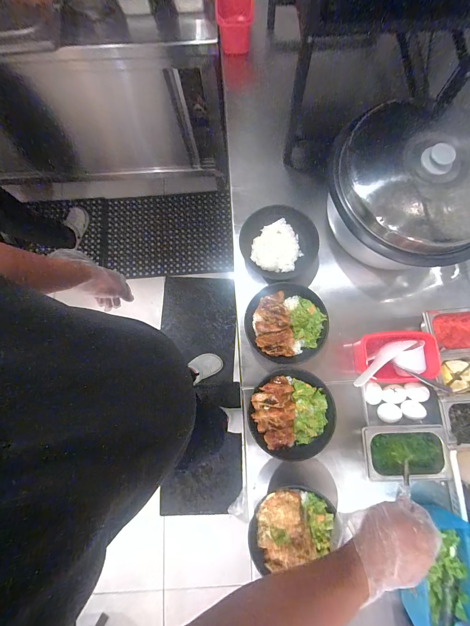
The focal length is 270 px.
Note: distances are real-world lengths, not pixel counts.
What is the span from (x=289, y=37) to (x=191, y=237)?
947 mm

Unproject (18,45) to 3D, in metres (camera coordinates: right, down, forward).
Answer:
(-0.627, -0.780, 0.820)

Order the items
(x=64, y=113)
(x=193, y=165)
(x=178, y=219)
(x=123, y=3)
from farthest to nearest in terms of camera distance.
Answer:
(x=178, y=219), (x=193, y=165), (x=64, y=113), (x=123, y=3)

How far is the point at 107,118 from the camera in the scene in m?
1.165

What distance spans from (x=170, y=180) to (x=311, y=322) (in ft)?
4.235

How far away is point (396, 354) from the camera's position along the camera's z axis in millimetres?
565

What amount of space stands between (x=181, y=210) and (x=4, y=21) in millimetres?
897

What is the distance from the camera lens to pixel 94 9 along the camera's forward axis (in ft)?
2.680

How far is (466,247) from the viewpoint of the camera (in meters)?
0.512

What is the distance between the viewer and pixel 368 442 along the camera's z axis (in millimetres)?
567

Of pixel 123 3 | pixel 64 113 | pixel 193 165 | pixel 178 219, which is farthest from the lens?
pixel 178 219

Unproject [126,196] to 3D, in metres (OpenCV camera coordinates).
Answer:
(-0.624, -0.675, 1.613)

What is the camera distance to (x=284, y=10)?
2.575 feet

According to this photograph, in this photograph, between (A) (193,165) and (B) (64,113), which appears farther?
(A) (193,165)

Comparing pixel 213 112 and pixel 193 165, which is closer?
pixel 213 112

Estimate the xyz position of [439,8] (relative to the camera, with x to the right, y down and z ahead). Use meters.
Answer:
(0.357, -0.529, 0.458)

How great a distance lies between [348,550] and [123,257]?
62.51 inches

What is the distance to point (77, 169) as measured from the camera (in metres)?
1.419

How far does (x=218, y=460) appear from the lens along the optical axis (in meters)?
1.378

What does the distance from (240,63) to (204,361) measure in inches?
47.23

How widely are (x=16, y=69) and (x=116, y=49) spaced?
14.32 inches

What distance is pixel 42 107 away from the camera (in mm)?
1098

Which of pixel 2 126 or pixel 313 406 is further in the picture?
pixel 2 126
